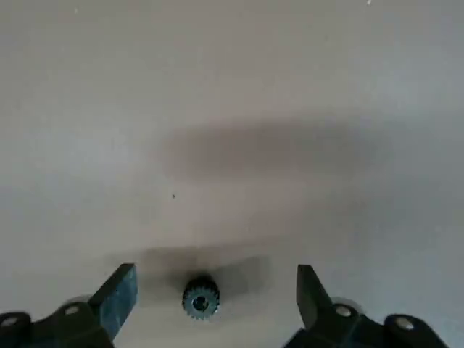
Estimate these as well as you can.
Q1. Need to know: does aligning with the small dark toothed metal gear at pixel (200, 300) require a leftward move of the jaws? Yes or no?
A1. Yes.

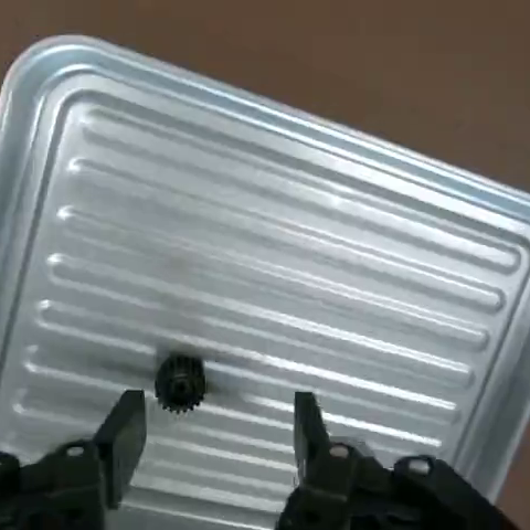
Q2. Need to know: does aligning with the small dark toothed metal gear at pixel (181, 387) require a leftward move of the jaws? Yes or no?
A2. Yes.

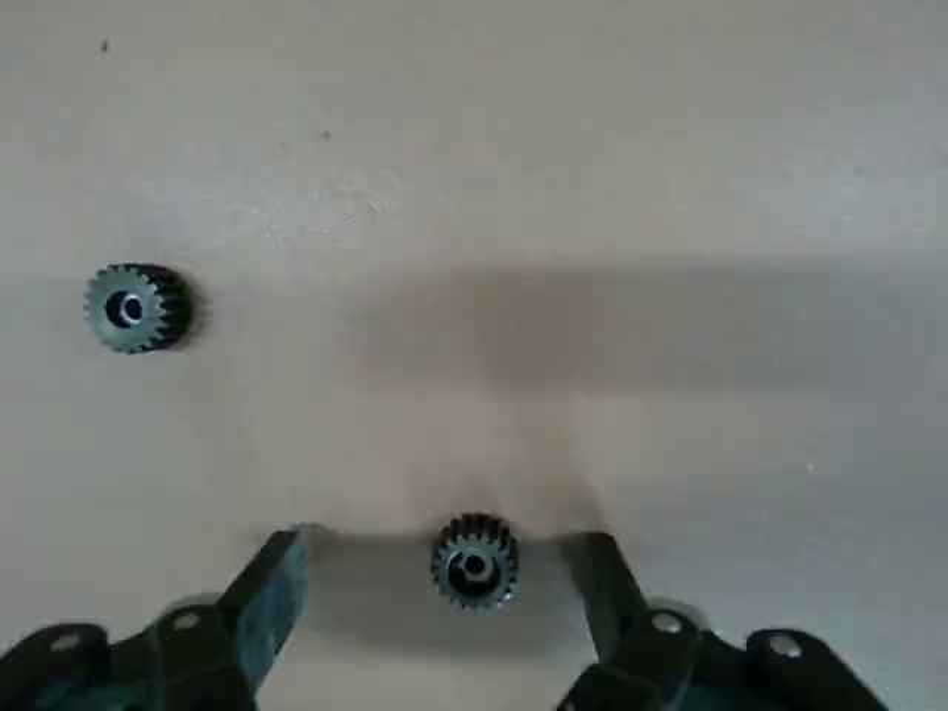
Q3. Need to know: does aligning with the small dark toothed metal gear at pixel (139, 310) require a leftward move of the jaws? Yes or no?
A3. Yes.

